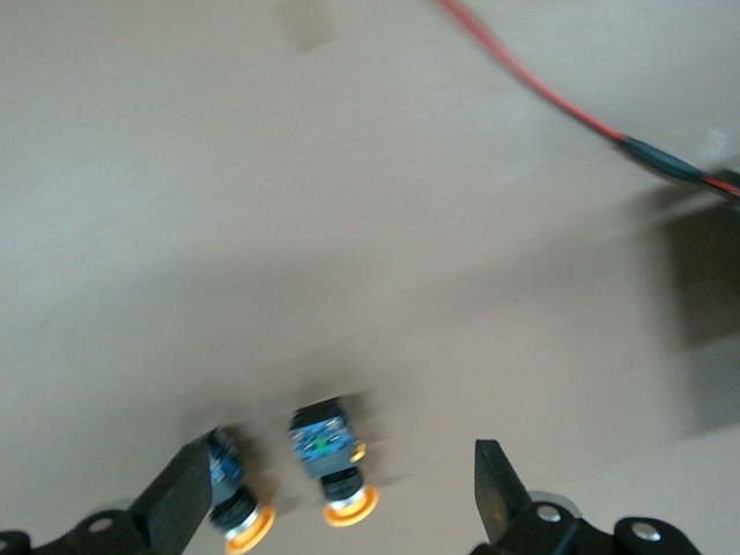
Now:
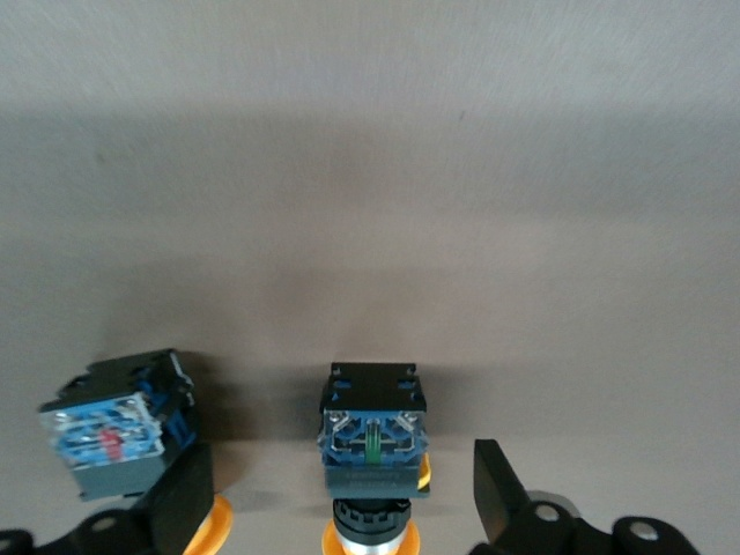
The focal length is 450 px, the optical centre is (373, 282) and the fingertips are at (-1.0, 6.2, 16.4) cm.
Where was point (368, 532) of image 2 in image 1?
[340, 492]
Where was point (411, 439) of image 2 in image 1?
[339, 433]
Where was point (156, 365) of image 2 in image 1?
[211, 436]
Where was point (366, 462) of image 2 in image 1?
[320, 453]
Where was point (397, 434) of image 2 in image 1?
[331, 432]
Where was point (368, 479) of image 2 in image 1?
[325, 462]
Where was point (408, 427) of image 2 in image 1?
[336, 427]
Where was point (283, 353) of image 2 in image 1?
[272, 411]
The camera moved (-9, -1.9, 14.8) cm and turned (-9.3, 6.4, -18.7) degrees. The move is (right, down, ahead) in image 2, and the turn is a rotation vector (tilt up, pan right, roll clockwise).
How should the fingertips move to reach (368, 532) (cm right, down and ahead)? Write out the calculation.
Match in image 1: (340, 492)
Lens distortion: small
Without the rotation = (340, 492) rotated by (9.3, -6.4, 18.7) degrees = (241, 385)
Disparity in y = 385 - 532 = -147 px
Pixels from centre = 385 - 282 = 103 px
Depth = (focal length × move down - pixels from centre × move ahead) / disparity = (450 × (-1.9) - 103 × 14.8) / (-147) = (-855 - 1524.4) / (-147) = -2379.4 / (-147) = 16.2 cm
Right of the camera = (x - centre x) × depth / focal length = (368 - 373) × 16.2 / 450 = -0.2 cm
Down from the camera = (y - centre y) × depth / focal length = (532 - 282) × 16.2 / 450 = 9.0 cm
Offset = (right, down, depth) - fingertips = (-0.2, 9.0, 16.2) - (-1.0, 6.2, 16.4) = (0.8, 2.8, -0.2) cm
Would closing now pinch that exact spot? no
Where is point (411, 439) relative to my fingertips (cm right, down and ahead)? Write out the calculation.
Match in image 1: (339, 433)
Lens distortion: small
Without the rotation = (339, 433) rotated by (9.3, -6.4, 18.7) degrees = (256, 332)
Disparity in x = 256 - 411 = -155 px
Pixels from centre = 256 - 373 = -117 px
Depth = (focal length × move right - pixels from centre × move ahead) / disparity = (450 × (-9) - (-117) × 14.8) / (-155) = (-4050 - (-1731.6)) / (-155) = -2318.4 / (-155) = 15.0 cm
Right of the camera = (x - centre x) × depth / focal length = (411 - 373) × 15.0 / 450 = 1.3 cm
Down from the camera = (y - centre y) × depth / focal length = (439 - 282) × 15.0 / 450 = 5.2 cm
Offset = (right, down, depth) - fingertips = (1.3, 5.2, 15.0) - (-1.0, 6.2, 16.4) = (2.3, -1.0, -1.4) cm
Would closing now pinch that exact spot? maybe
